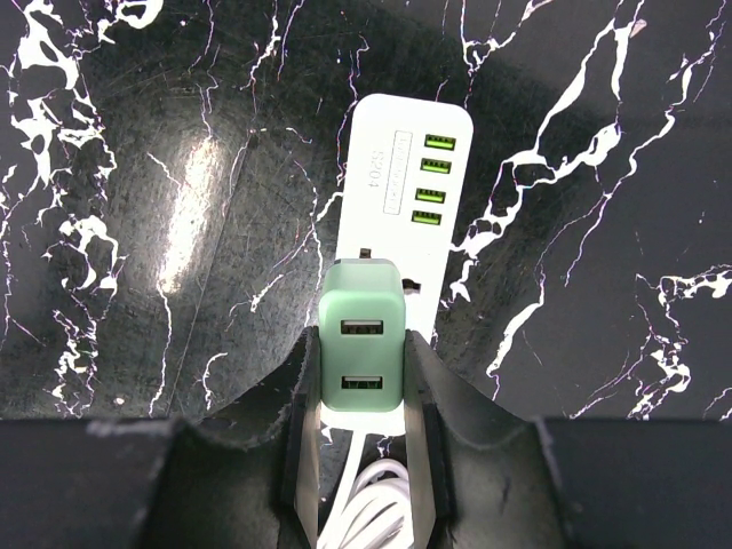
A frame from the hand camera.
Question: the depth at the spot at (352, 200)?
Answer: 192 millimeters

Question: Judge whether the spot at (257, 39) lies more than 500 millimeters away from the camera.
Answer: no

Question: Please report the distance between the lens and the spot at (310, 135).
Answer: 210 millimeters

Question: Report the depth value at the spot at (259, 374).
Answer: 252 millimeters

